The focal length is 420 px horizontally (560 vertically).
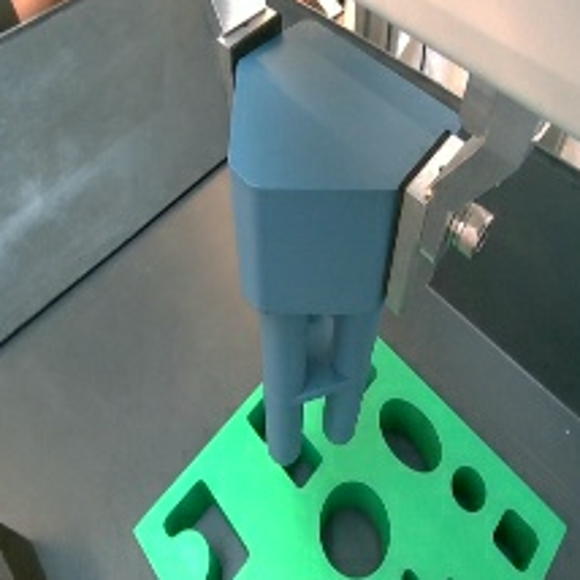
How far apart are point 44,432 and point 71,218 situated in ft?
0.60

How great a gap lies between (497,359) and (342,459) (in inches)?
7.74

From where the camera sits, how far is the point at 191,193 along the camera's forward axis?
0.56 meters

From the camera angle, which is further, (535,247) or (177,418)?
(177,418)

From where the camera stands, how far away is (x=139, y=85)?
521 millimetres

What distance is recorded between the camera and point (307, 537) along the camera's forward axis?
309 mm

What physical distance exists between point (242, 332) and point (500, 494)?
0.27 meters

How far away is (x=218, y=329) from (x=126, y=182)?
189 mm

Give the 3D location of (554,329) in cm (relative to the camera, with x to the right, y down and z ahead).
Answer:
(24.1, 2.7, 37.5)

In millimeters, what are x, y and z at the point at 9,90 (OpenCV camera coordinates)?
(-275, -147, 423)

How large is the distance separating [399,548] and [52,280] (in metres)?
0.42

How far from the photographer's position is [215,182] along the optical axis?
56.9 cm

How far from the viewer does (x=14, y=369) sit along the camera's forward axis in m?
0.45

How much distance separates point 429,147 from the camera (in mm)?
127

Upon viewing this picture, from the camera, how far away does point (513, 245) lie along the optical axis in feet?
1.23

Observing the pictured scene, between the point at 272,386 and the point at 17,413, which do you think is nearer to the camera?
the point at 272,386

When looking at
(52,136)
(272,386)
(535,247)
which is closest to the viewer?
(272,386)

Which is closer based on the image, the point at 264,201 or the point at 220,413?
the point at 264,201

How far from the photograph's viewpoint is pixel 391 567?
11.63 inches

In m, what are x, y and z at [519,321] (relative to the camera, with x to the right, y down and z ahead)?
(0.222, 0.023, 0.400)

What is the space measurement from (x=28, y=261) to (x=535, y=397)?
1.769 ft

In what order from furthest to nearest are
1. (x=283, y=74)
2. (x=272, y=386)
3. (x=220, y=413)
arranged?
(x=220, y=413)
(x=272, y=386)
(x=283, y=74)

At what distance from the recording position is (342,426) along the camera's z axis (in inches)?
8.30
